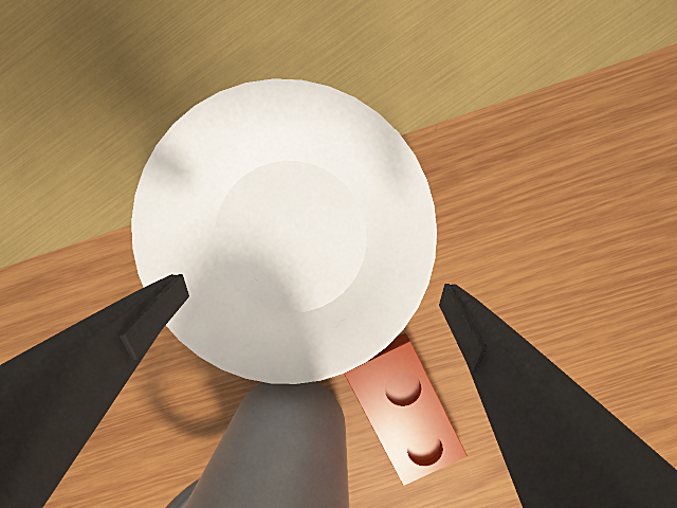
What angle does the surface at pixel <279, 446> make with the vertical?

0 degrees.

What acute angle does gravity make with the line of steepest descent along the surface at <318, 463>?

0 degrees.

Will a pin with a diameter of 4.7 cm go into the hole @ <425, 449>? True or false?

False.

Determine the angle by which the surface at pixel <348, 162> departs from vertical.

63 degrees.

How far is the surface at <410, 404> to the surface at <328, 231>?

11.7 cm.

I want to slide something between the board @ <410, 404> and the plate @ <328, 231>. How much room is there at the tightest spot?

1.2 cm.

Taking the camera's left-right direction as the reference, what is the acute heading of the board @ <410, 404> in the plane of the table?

63 degrees.

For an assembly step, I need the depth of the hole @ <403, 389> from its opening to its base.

0.3 cm.

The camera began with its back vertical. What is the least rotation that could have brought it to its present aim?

84 degrees.

